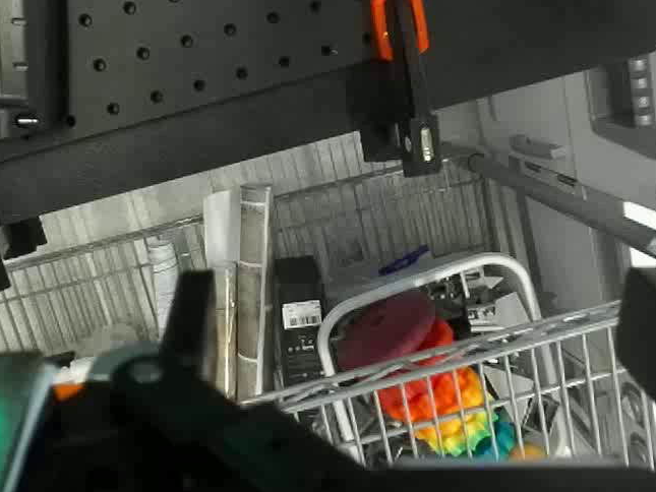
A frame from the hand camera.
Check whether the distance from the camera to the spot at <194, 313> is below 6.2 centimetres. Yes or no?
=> no
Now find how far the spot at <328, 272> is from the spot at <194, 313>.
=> 101.3 centimetres
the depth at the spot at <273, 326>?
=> 109.4 centimetres
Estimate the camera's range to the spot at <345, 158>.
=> 118.5 centimetres
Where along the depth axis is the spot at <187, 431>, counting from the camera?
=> 9.9 centimetres
